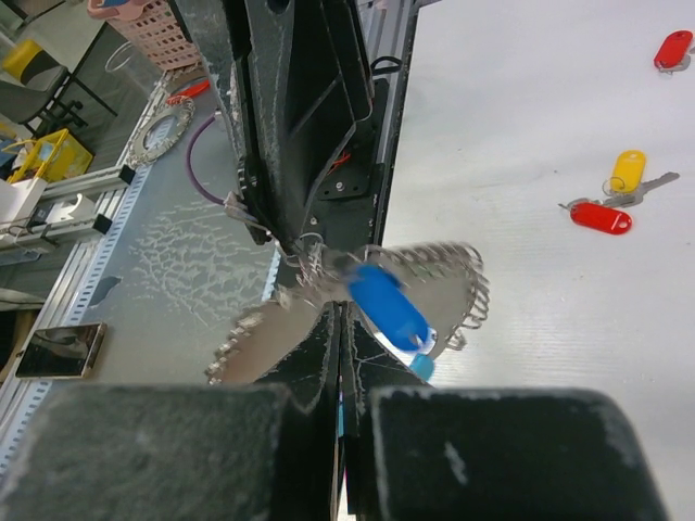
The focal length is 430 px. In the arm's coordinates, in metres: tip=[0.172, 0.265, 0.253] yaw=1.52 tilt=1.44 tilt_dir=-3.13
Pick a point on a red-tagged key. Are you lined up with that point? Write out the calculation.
Red-tagged key: pixel (599, 217)
Spot straight below the gripper: (468, 425)
Offset right in the image ≈ 0.139 m
Offset up in the image ≈ 0.161 m
Image right, in the arm's axes = (cos(yaw), sin(yaw)) = (cos(1.52), sin(1.52)) = (0.051, 0.999)
Image up, in the arm's axes = (-sin(yaw), cos(yaw)) = (-0.999, 0.051)
Move = offset right × image right + offset up × image up = 0.139 × (0.051, 0.999) + 0.161 × (-0.999, 0.051) = (-0.154, 0.147) m
Target = tip + move = (0.172, 0.265) + (-0.154, 0.147) = (0.018, 0.412) m
Length of the move = √((-0.154)² + 0.147²) = 0.213 m
Lined up (within 0.02 m)? 0.213 ≥ 0.02, so no
